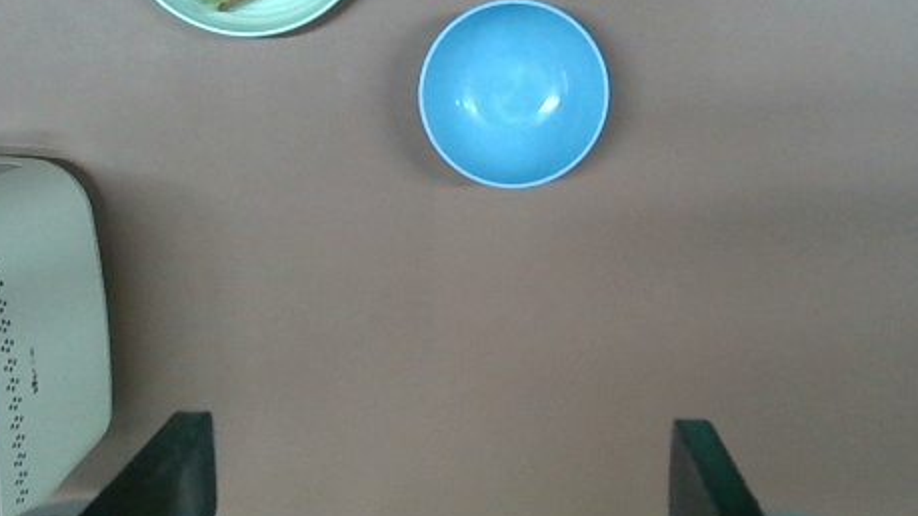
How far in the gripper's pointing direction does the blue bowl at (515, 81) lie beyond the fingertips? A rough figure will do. 43 cm
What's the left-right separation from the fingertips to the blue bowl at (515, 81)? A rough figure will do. Right by 3 cm
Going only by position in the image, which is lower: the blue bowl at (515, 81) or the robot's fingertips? The robot's fingertips
